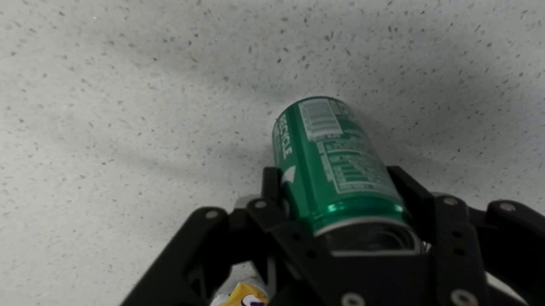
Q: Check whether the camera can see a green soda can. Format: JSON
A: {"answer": true}
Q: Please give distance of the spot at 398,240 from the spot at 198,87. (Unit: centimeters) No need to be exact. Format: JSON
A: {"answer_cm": 13}
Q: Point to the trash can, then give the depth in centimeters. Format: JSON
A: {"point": null, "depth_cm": null}
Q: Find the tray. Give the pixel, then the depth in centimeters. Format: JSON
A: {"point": null, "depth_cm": null}
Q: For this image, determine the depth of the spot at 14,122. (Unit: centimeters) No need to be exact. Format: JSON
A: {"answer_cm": 19}
